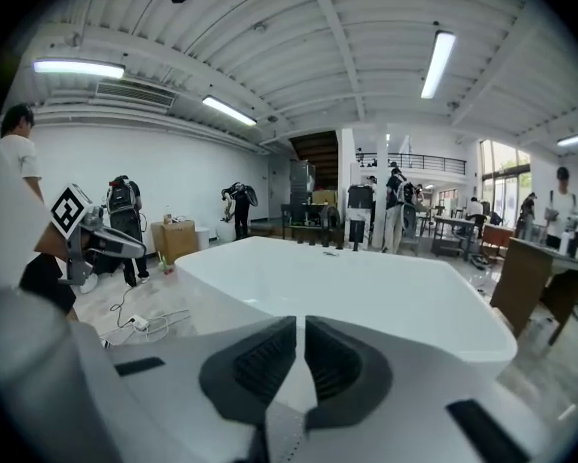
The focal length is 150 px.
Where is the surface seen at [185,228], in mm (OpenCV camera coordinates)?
(-1692, -65, 2241)

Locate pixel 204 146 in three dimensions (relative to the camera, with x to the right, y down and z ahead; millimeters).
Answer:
(-1973, -1969, 3065)

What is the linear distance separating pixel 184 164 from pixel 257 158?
7.237 feet

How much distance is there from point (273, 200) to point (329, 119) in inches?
116.01

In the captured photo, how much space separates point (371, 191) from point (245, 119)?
9.135ft

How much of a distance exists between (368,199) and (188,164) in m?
3.874

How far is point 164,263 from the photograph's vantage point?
1786 millimetres

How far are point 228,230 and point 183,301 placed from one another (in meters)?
2.286

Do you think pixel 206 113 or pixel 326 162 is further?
pixel 326 162

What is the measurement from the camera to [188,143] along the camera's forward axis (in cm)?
275.1

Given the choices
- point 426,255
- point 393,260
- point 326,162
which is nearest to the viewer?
point 393,260

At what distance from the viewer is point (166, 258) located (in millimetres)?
2050

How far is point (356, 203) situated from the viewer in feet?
9.725

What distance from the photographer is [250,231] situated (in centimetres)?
402.3

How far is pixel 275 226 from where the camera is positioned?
386.5 cm

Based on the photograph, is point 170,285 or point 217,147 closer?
point 170,285

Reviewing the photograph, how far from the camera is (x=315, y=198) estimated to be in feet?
10.741

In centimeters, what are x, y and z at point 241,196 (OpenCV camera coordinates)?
(-95.1, -70.1, 294.9)

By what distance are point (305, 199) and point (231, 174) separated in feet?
6.758

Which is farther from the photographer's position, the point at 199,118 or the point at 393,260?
the point at 199,118

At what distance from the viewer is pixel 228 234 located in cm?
336.2

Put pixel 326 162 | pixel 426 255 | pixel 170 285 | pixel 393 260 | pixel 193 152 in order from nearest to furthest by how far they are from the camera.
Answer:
pixel 393 260 < pixel 170 285 < pixel 426 255 < pixel 193 152 < pixel 326 162

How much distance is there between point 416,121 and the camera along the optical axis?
191.1cm
